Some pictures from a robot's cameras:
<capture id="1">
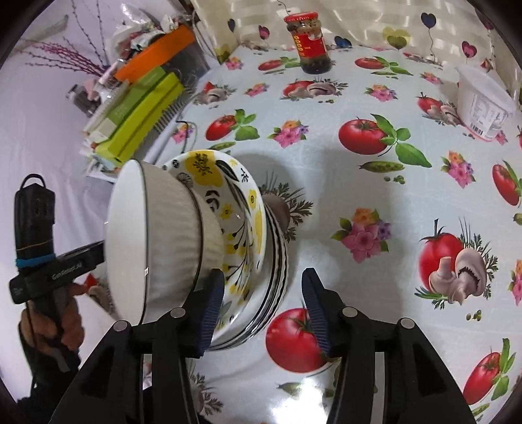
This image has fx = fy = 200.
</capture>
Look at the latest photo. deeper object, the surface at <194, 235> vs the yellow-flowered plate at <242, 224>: the yellow-flowered plate at <242, 224>
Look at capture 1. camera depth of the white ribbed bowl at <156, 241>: 8.4 centimetres
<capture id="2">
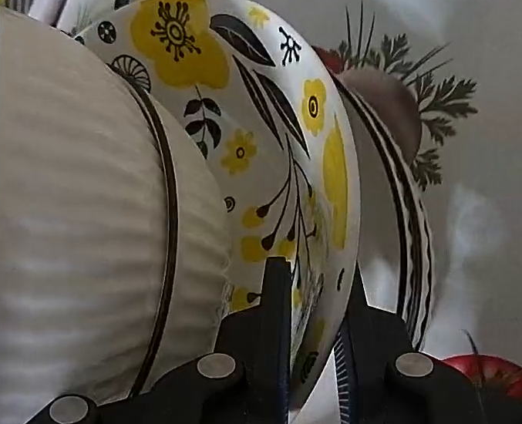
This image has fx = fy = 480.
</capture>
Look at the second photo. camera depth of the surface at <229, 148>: 17.4 centimetres
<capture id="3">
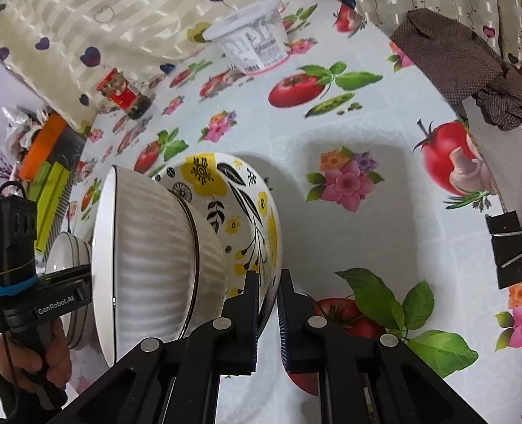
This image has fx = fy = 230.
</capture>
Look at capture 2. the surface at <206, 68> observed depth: 16.5 centimetres
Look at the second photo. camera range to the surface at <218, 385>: 7.8 centimetres
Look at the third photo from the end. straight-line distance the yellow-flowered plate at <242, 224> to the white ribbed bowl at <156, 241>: 10.0 centimetres
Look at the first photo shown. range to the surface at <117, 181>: 13.7 centimetres
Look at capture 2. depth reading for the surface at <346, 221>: 10.1 centimetres
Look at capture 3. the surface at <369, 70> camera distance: 19.8 centimetres
